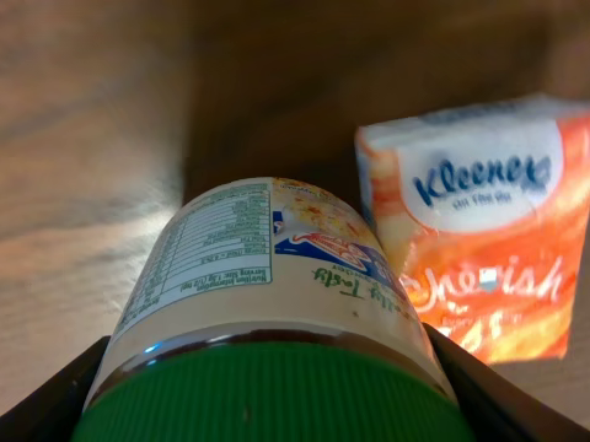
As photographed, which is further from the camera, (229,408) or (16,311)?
(16,311)

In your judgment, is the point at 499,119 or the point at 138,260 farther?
the point at 138,260

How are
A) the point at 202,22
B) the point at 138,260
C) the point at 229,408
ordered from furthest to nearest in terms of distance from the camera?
the point at 138,260, the point at 202,22, the point at 229,408

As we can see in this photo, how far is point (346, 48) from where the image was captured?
110 mm

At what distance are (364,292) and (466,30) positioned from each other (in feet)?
0.27

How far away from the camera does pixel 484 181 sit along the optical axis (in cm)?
10.7

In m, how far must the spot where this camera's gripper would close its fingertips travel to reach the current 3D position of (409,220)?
0.06

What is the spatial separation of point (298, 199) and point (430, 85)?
5.5cm

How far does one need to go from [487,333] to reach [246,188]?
0.289 feet

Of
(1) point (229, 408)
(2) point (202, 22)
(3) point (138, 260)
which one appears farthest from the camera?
(3) point (138, 260)

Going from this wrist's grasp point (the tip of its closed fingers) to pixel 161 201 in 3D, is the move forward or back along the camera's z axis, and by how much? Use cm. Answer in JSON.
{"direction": "forward", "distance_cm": 3.0}

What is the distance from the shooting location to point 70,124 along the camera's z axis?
11.3 centimetres

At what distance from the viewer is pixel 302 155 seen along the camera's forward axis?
0.400 ft

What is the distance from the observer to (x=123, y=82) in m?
0.11

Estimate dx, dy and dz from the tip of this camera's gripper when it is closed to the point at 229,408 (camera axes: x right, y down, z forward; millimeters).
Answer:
(1, -11, -44)

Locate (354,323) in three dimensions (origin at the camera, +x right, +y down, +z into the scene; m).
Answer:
(0.009, 0.016, 0.064)

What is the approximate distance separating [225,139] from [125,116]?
30mm

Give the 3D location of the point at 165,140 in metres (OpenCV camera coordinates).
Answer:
(-0.039, -0.024, 0.117)

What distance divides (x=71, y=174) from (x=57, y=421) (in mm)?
84

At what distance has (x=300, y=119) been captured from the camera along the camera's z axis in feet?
0.39

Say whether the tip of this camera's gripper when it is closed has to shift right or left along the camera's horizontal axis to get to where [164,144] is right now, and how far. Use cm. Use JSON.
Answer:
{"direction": "left", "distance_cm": 3.0}

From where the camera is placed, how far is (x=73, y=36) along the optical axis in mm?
103

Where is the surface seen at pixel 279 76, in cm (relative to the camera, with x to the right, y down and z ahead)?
(-0.5, -4.1, 11.2)

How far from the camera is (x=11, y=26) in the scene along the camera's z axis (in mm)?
100

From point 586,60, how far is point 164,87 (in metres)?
0.12

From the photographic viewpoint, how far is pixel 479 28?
111 millimetres

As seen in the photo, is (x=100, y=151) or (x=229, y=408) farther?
(x=100, y=151)
